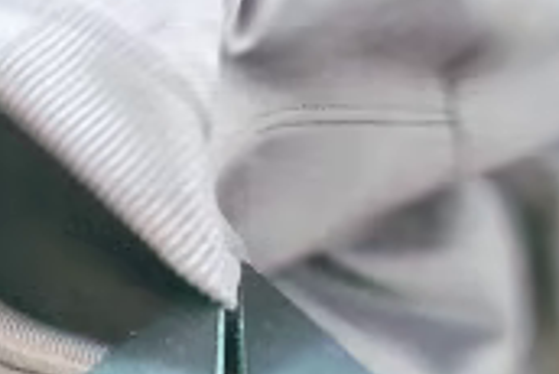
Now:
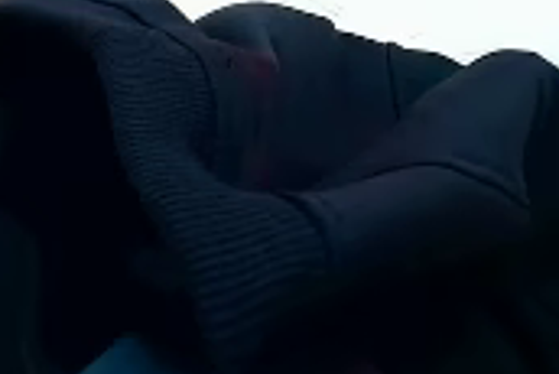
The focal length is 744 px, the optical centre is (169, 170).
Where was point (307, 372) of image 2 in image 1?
on the gripper
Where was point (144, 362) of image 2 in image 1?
on the gripper
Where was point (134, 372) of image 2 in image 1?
on the gripper
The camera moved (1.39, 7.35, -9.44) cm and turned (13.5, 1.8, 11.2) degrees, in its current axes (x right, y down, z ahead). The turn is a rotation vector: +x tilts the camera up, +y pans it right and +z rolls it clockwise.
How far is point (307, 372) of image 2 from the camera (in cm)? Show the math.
Match in image 1: it moves with the camera, so can't triangulate
Depth ≈ 11.1 cm
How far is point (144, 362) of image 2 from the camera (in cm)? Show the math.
Match in image 1: it moves with the camera, so can't triangulate
Depth ≈ 11.5 cm
